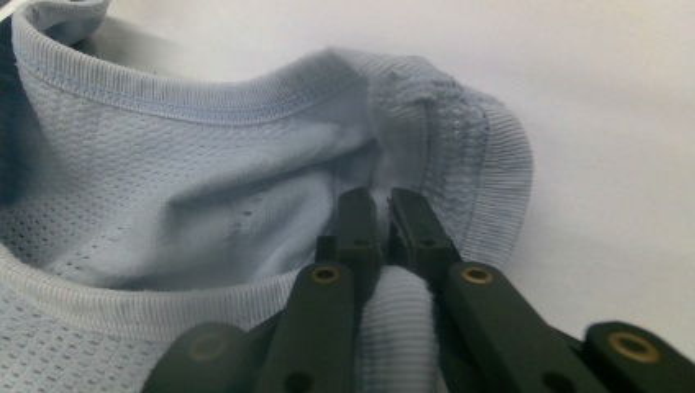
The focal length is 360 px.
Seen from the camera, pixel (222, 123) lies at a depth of 12.6 centimeters.
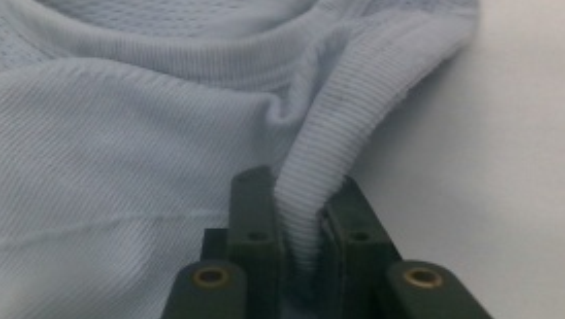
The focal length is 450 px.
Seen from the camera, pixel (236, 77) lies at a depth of 11.8 centimeters.
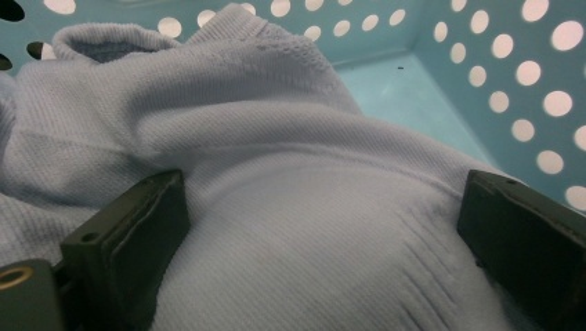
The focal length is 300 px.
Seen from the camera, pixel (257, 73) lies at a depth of 9.4 centimeters.
